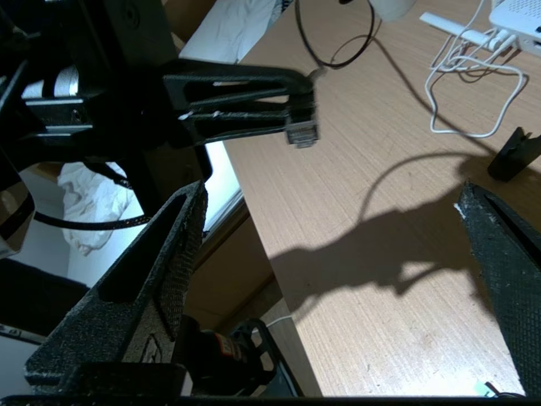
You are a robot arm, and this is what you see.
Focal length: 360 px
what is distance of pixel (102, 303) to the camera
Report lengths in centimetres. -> Roughly 8.0 centimetres.
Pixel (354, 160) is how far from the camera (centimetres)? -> Depth: 52.5 centimetres.
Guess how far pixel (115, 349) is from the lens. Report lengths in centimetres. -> Pixel (115, 349) sits about 7.0 centimetres away.
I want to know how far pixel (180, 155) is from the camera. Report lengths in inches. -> I'd say 7.5 inches.
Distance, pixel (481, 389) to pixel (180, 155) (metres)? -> Roughly 0.301 metres.
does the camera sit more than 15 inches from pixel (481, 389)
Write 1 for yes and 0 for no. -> 0
